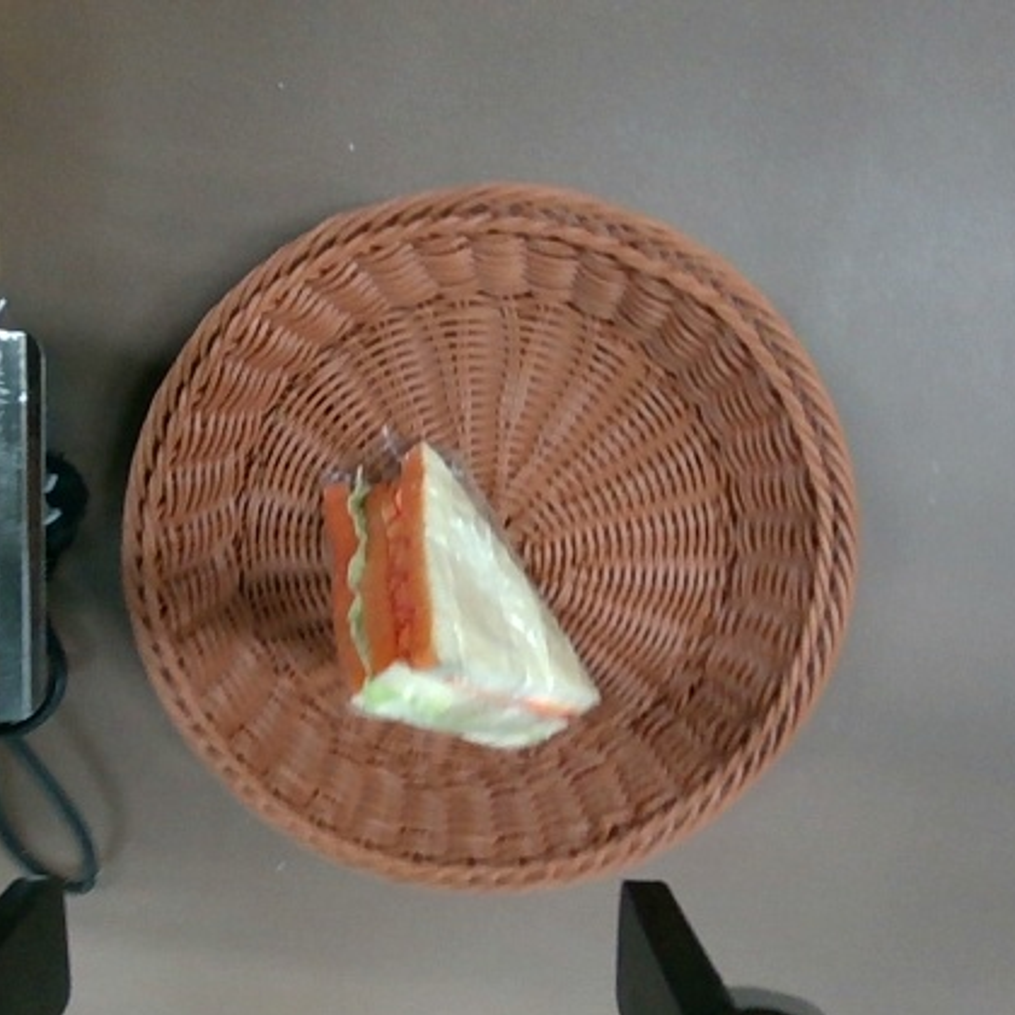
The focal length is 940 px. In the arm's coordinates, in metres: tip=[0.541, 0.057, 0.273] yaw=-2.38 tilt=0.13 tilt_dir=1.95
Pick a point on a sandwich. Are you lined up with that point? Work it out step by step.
Sandwich: pixel (450, 607)
Going straight down, the gripper lands at: (403, 616)
Gap right in the image ≈ 0.016 m
Gap up in the image ≈ 0.003 m
Image right, in the arm's axes = (cos(yaw), sin(yaw)) = (cos(-2.38), sin(-2.38)) = (-0.724, -0.690)
Image up, in the arm's axes = (-sin(yaw), cos(yaw)) = (0.690, -0.724)
Move = gap right · image right + gap up · image up = 0.016 · (-0.724, -0.690) + 0.003 · (0.690, -0.724) = (-0.010, -0.013) m
Goal = tip + move = (0.541, 0.057) + (-0.010, -0.013) = (0.531, 0.044) m
Distance to move = √((-0.010)² + (-0.013)²) = 0.016 m
Lined up (within 0.02 m)? 0.016 < 0.02, so yes
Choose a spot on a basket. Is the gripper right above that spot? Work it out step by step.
Basket: pixel (704, 436)
Going straight down, the gripper lands at: (403, 616)
Gap right in the image ≈ 0.122 m
Gap up in the image ≈ 0.050 m
Image right, in the arm's axes = (cos(yaw), sin(yaw)) = (cos(-2.38), sin(-2.38)) = (-0.724, -0.690)
Image up, in the arm's axes = (-sin(yaw), cos(yaw)) = (0.690, -0.724)
Move = gap right · image right + gap up · image up = 0.122 · (-0.724, -0.690) + 0.050 · (0.690, -0.724) = (-0.054, -0.120) m
Goal = tip + move = (0.541, 0.057) + (-0.054, -0.120) = (0.487, -0.063) m
Distance to move = √((-0.054)² + (-0.120)²) = 0.132 m
Lined up (within 0.02 m)? 0.132 ≥ 0.02, so no
